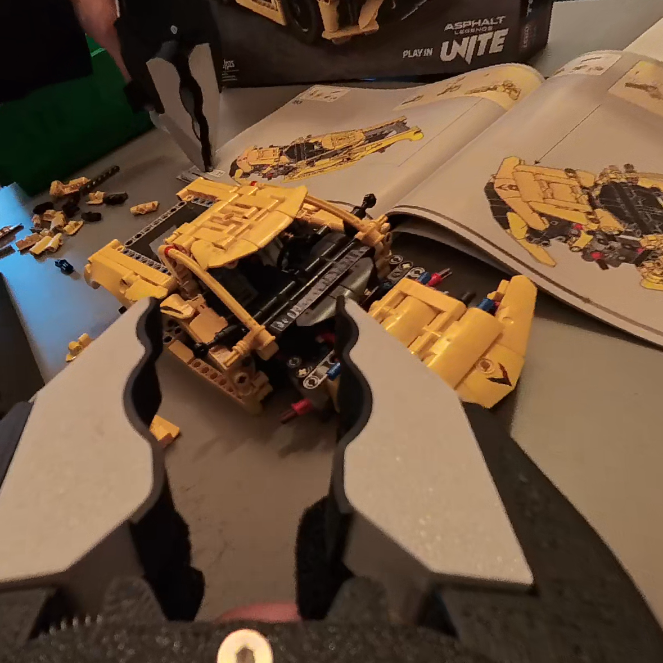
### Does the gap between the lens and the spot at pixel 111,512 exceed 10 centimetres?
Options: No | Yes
No

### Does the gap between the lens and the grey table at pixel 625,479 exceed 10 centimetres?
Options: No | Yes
Yes

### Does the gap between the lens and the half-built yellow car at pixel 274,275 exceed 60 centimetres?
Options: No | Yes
No

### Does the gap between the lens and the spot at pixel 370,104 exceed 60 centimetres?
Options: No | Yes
No

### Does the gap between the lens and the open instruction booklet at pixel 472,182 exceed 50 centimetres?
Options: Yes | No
No

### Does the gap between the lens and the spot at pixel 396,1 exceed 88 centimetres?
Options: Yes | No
No

